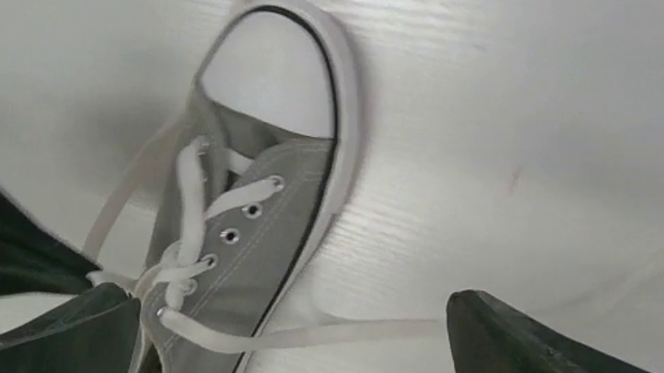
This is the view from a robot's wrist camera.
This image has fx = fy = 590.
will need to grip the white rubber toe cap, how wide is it For the white rubber toe cap, the width is 0.057m.
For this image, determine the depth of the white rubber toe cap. From the viewpoint of this photo, the white rubber toe cap is 0.270m away.
